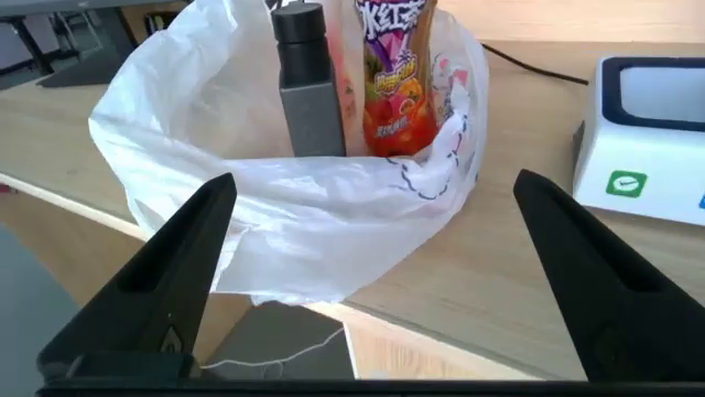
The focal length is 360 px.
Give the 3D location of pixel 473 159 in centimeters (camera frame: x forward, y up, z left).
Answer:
(21.6, 2.5, -7.4)

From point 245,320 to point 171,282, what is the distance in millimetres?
1361

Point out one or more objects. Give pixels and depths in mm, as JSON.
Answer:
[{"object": "white plastic shopping bag", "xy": [320, 210], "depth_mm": 203}, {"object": "white barcode scanner", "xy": [646, 126], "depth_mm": 219}, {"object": "dark pump bottle", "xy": [308, 82], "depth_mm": 204}]

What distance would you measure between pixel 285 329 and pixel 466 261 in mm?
1168

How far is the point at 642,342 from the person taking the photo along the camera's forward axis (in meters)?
0.069

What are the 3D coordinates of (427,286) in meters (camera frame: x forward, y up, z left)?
(0.215, -0.051, -0.046)

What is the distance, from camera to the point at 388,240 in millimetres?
204

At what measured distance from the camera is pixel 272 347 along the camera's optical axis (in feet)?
4.027

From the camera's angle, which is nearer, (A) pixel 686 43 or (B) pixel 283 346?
(A) pixel 686 43

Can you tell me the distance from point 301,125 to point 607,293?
17.7 centimetres

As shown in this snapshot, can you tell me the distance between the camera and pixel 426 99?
292 millimetres

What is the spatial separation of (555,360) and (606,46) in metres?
0.480

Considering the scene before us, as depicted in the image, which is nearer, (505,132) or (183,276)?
(183,276)

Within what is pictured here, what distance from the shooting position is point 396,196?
207 millimetres

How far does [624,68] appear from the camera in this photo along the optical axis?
26.7cm

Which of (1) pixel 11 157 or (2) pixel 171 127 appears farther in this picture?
(1) pixel 11 157

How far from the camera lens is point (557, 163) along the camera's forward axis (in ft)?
0.956

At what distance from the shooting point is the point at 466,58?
0.280 meters
